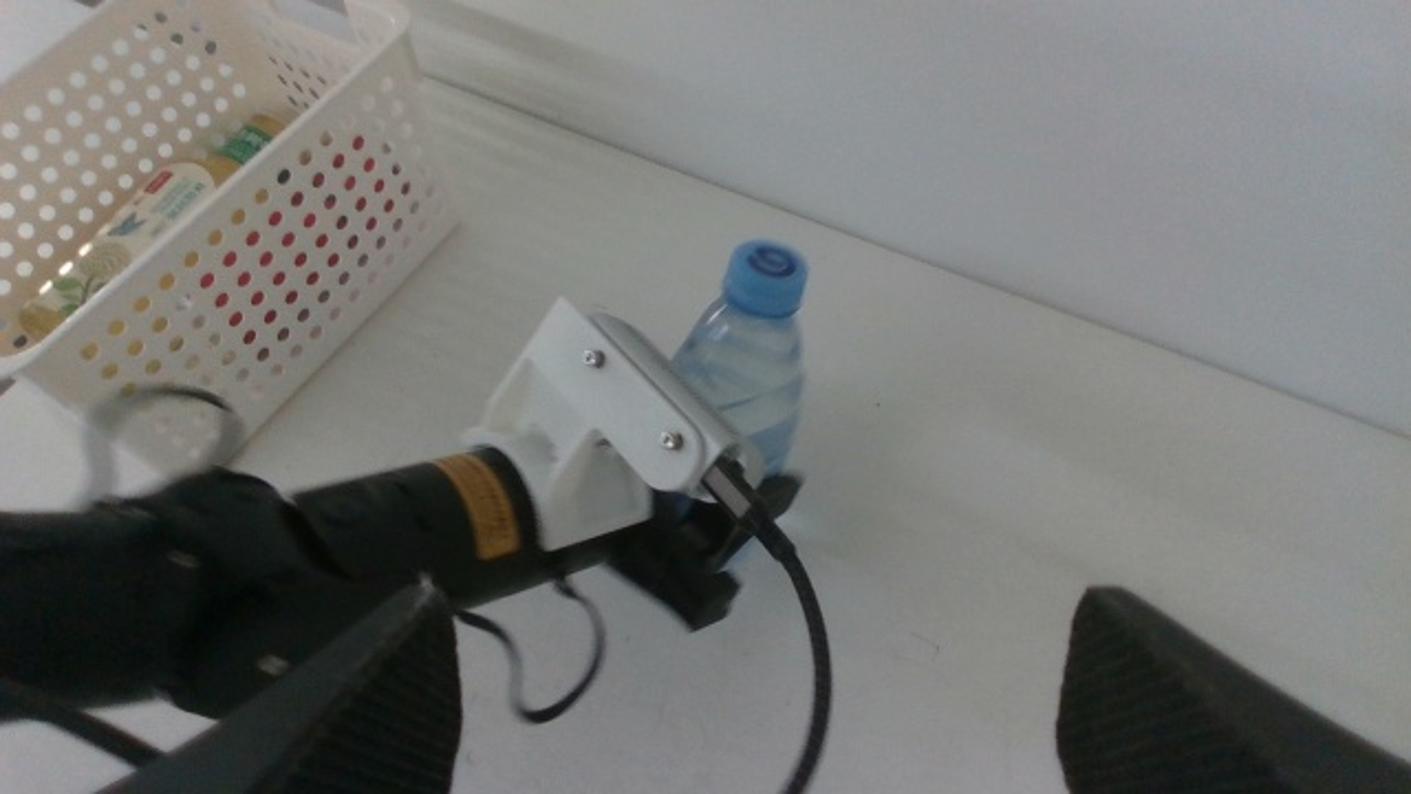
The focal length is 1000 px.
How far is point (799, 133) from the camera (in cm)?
58.1
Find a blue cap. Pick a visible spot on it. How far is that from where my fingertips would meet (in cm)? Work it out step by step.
Where the fingertips would meet: at (760, 660), depth ≈ 11.9 cm
Blue cap: at (766, 276), depth ≈ 36.0 cm
Forward = object depth − fingertip depth = 36.0 − 11.9 = 24.1 cm
Right of the fingertips ≈ 1.5 cm
Down from the fingertips ≈ -7.4 cm
Total distance = √(forward² + right² + down²) = √(24.1² + 1.5² + (-7.4)²) = 25.3 cm
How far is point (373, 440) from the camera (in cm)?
55.7
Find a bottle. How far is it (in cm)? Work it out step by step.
Position in the image: (184, 184)
Edge pixels: (21, 322), (262, 115)
Size in pixels = √((262 − 21)² + (322 − 115)²) = 318 px
True size ≈ 19.4 cm
Distance = focal length × true size ÷ size in pixels = 1000 × 19.4 ÷ 318 = 61.0 cm
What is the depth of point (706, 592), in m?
0.377
